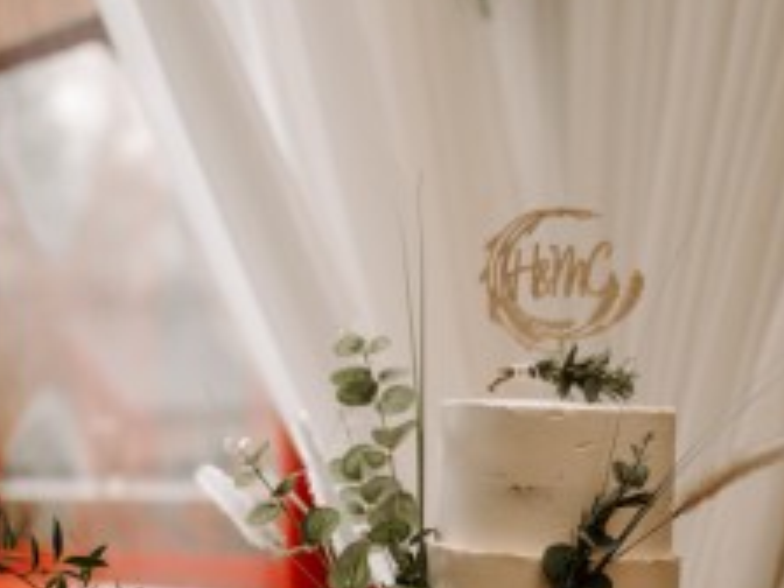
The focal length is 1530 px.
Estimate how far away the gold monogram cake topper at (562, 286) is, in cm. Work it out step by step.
Edges: (480, 279), (644, 280)
True span ≈ 16.4 cm
Apparent span = √((644 − 480)² + (280 − 279)²) = 164 px
Distance = focal length × true span / apparent span = 1530 × 16.4 / 164 = 153.0 cm
